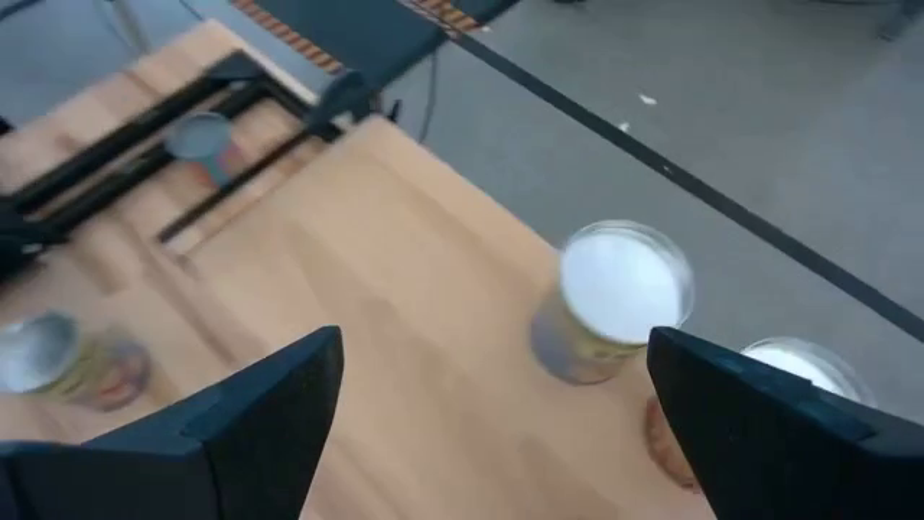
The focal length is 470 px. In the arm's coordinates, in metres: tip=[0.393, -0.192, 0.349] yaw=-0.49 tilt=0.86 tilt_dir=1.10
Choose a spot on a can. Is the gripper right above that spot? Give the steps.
Can: at (68, 366)
Spot straight below the gripper: (484, 453)
Gap right in the image ≈ -0.318 m
Gap up in the image ≈ 0.067 m
Image right, in the arm's axes = (cos(yaw), sin(yaw)) = (cos(-0.49), sin(-0.49)) = (0.882, -0.471)
Image up, in the arm's axes = (-sin(yaw), cos(yaw)) = (0.471, 0.882)
Move = gap right × image right + gap up × image up = -0.318 × (0.882, -0.471) + 0.067 × (0.471, 0.882) = (-0.249, 0.209) m
Goal = tip + move = (0.393, -0.192) + (-0.249, 0.209) = (0.144, 0.017) m
Length of the move = √((-0.249)² + 0.209²) = 0.325 m
Lined up (within 0.02 m)? 0.325 ≥ 0.02, so no
